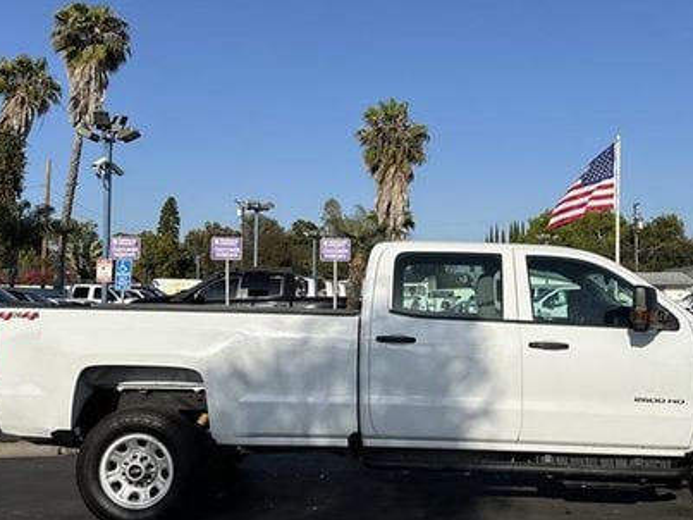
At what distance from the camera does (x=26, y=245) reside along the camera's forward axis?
42.5m

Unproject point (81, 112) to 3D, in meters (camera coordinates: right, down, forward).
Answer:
(-11.30, -6.31, 39.73)

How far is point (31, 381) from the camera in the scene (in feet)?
21.2

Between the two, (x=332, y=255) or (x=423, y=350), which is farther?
(x=332, y=255)

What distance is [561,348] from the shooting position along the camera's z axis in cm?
606

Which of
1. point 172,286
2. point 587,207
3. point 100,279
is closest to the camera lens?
point 587,207

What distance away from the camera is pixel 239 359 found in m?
6.31

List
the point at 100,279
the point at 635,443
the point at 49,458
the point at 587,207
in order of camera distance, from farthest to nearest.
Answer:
the point at 100,279 > the point at 587,207 > the point at 49,458 > the point at 635,443

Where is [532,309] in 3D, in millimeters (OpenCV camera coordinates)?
(1312, 347, 6250)

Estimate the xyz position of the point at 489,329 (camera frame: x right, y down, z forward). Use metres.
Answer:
(0.99, 0.49, 6.18)

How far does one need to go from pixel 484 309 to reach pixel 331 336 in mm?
1106

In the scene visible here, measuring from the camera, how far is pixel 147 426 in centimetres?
639

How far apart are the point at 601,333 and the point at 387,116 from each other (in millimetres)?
41168

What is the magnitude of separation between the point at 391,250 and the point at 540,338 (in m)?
1.27

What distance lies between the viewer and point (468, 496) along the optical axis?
7.29 metres

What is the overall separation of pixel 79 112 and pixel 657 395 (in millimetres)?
37090

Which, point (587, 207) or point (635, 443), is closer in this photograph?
point (635, 443)

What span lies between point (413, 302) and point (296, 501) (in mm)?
2012

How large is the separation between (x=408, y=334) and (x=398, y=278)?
47cm

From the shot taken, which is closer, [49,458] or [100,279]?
[49,458]

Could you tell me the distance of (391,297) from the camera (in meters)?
6.40

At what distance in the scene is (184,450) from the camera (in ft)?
20.8

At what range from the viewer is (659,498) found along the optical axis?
715 centimetres
